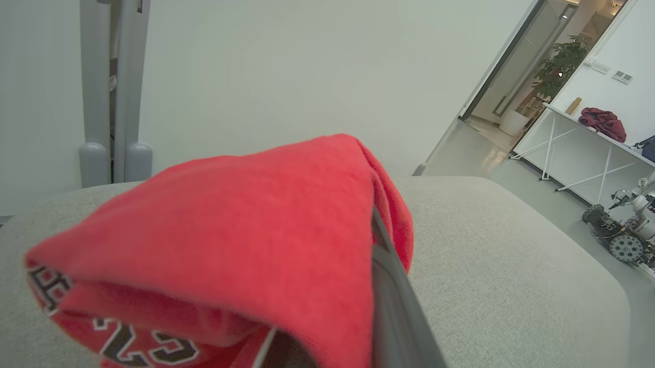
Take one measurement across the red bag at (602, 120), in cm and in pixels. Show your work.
Actual size: about 43.8 cm
Endpoints: (582, 111), (624, 131)
Size in the image = sqrt((624 - 582)^2 + (131 - 111)^2) = 47 px
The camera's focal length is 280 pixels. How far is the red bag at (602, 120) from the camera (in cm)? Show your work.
Distance from the camera = focal length * actual size / size in the image = 280 * 43.8 / 47 = 260.9 cm
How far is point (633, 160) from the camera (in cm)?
255.6
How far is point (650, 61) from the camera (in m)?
2.63
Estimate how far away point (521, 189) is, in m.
2.54
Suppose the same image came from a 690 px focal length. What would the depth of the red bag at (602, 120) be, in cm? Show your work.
Distance from the camera = focal length * actual size / size in the image = 690 * 43.8 / 47 = 643.0 cm
